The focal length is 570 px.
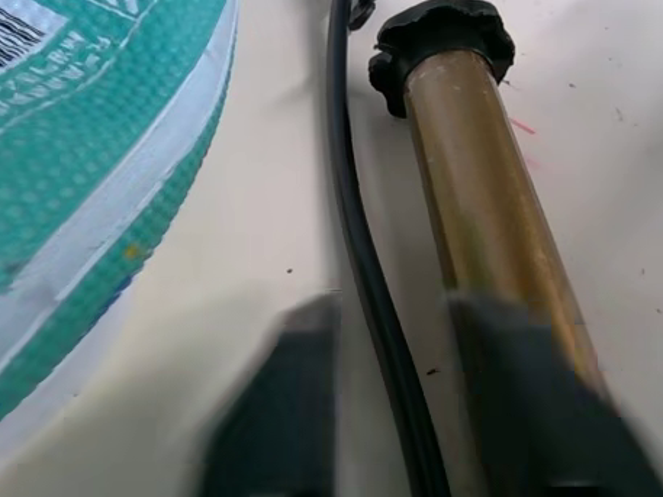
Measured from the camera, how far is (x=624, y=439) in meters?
0.064

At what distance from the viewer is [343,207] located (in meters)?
0.158

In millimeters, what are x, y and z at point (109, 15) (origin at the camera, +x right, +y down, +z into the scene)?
(-43, -45, 112)

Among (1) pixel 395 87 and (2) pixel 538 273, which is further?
(1) pixel 395 87

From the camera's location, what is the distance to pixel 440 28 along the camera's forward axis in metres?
0.177

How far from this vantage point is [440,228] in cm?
14.5

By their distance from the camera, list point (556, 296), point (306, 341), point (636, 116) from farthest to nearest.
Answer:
point (636, 116)
point (556, 296)
point (306, 341)

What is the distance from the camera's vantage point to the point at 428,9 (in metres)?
0.175

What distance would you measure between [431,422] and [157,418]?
0.058 m

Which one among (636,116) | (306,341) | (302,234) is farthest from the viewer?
(636,116)

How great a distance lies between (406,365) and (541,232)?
45 millimetres

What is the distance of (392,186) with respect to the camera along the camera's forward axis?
0.171 metres

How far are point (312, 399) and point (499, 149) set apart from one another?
0.345 ft

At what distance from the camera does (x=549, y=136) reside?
20.2cm

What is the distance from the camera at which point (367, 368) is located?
132mm

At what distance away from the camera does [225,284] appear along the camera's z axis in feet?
0.463

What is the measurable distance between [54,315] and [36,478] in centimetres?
4.6

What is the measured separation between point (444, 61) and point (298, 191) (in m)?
0.060

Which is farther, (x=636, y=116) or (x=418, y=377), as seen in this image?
(x=636, y=116)

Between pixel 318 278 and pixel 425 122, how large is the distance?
2.19 inches

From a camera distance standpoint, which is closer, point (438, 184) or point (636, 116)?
point (438, 184)

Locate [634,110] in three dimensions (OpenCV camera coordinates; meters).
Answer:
(0.119, -0.054, 0.221)

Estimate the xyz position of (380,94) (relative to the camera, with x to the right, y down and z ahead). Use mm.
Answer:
(17, -53, 199)
